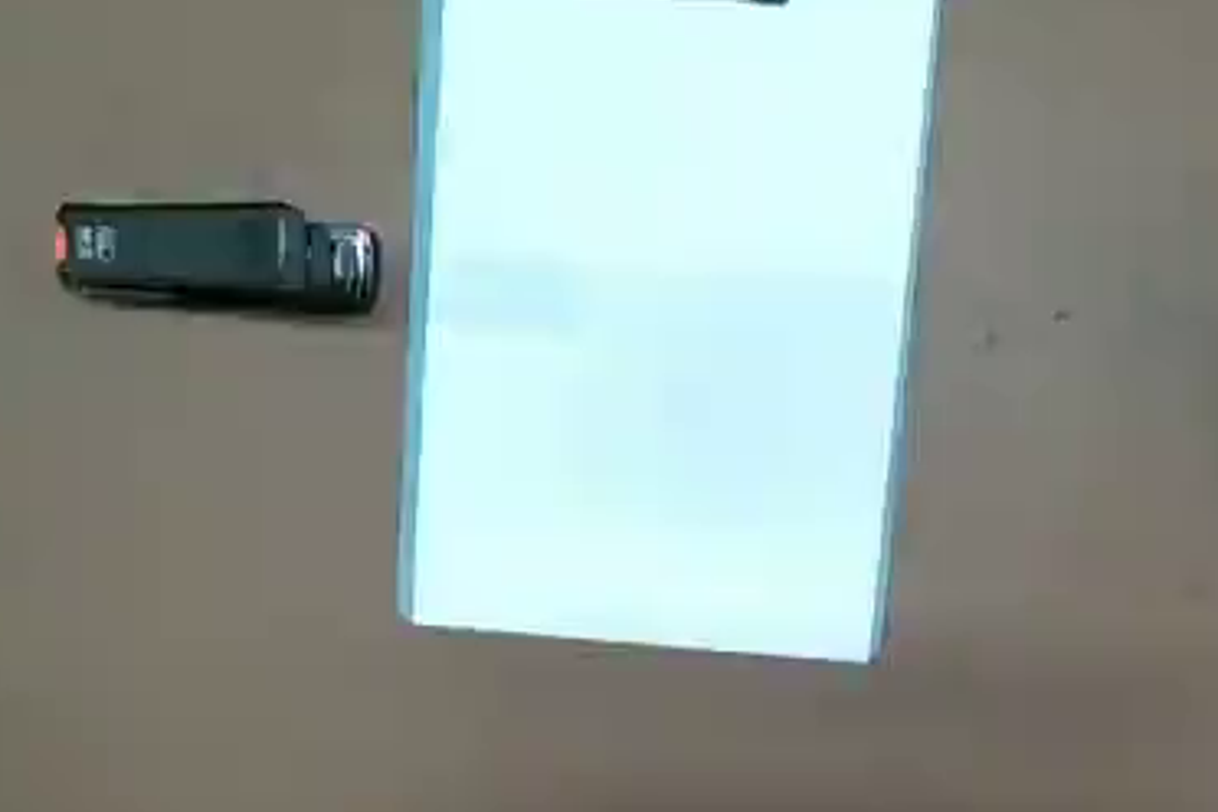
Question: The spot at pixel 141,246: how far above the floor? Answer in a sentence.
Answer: It's 0.060 metres up.

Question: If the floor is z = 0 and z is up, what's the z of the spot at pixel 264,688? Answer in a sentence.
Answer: Its height is 0.000 metres.

